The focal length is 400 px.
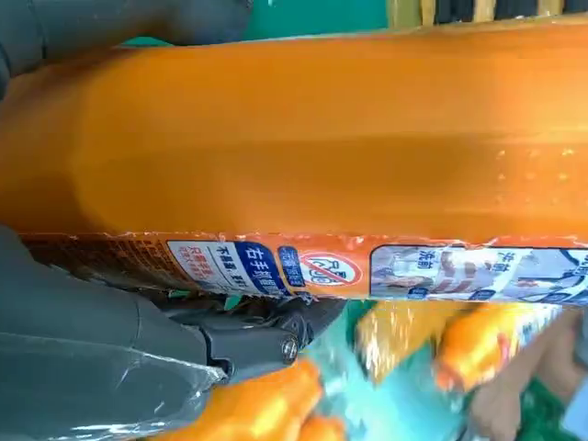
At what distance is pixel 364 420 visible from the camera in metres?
0.531

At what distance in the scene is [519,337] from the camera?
0.545 metres

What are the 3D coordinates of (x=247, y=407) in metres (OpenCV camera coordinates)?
(-0.035, 0.137, 0.288)

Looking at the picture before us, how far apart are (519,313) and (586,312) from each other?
0.294m

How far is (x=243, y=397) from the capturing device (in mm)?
292

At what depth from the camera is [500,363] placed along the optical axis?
1.760 ft

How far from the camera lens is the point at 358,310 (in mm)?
426

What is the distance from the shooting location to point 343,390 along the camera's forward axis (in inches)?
18.38

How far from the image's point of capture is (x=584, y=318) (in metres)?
0.731

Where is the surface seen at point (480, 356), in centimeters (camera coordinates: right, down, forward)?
(23.2, 17.1, 51.3)

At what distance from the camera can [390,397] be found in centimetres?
55.2

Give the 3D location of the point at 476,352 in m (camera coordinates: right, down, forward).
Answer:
(0.226, 0.164, 0.511)

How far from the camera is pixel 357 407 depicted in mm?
505
